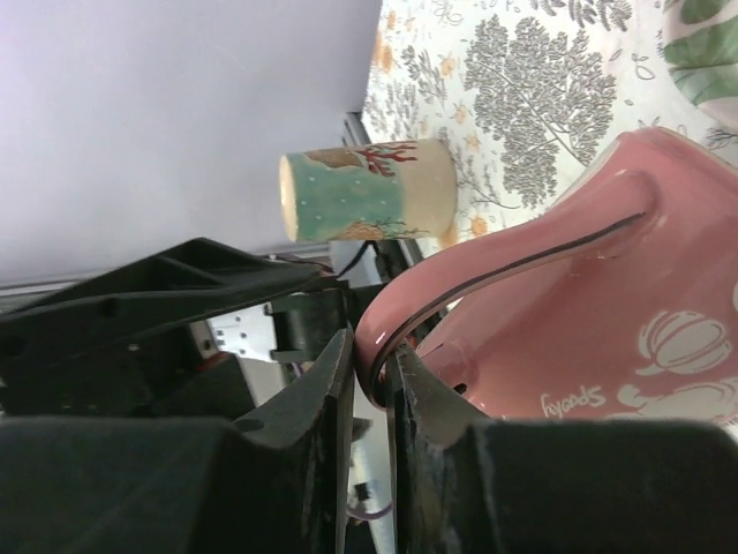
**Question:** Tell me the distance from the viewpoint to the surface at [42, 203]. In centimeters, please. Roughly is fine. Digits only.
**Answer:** 62

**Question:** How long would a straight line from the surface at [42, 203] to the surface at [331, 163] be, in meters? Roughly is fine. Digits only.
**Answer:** 0.49

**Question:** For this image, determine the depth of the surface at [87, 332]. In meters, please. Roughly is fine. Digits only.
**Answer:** 0.17

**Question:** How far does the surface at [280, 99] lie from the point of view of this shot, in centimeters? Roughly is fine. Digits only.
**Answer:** 61

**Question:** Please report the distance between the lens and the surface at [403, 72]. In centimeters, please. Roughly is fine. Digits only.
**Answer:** 46

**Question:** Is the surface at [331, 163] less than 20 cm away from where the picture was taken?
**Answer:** No

